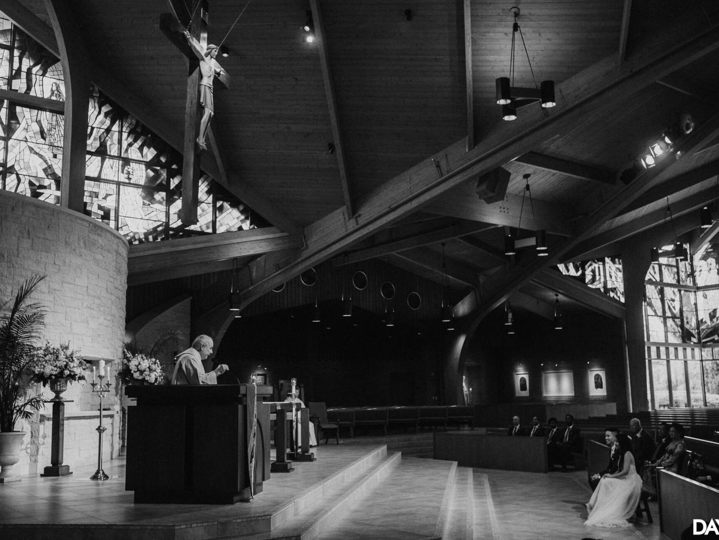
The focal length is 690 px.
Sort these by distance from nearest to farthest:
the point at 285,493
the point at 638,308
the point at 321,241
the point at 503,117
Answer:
the point at 285,493 < the point at 503,117 < the point at 321,241 < the point at 638,308

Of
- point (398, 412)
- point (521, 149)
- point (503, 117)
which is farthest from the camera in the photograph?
point (398, 412)

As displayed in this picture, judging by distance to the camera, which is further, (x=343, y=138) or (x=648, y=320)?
(x=648, y=320)

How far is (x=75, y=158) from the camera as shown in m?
9.98

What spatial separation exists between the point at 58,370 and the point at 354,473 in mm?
3447

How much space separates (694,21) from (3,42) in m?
9.66

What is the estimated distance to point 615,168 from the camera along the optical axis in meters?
13.6

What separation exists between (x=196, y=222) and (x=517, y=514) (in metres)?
4.70

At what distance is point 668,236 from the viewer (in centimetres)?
2181

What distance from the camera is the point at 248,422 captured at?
199 inches

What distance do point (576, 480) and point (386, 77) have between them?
6.85 meters

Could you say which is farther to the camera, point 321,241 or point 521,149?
point 321,241

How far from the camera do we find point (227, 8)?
31.3 ft

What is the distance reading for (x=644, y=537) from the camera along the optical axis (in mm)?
6342

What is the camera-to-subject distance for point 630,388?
21595 mm

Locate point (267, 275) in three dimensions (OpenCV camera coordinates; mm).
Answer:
(-1874, 114, 14067)

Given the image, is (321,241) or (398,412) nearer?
(321,241)

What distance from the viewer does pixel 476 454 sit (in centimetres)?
1302

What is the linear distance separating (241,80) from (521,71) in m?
4.19

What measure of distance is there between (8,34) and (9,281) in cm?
497

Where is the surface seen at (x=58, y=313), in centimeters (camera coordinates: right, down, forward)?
(-352, 51, 802)

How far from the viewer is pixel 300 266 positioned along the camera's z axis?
13.4m

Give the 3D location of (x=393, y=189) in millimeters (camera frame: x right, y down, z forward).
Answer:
(559, -1340, 11592)
